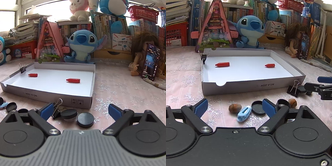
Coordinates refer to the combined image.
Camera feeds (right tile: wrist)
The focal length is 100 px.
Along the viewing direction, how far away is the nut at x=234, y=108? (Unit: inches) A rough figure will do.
Somewhere near 7 in.

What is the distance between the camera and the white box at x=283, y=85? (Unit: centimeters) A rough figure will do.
Depth: 25 cm.

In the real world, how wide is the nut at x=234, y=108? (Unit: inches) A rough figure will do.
About 1 in across.

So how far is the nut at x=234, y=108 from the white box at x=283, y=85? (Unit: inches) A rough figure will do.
Close to 6 in.

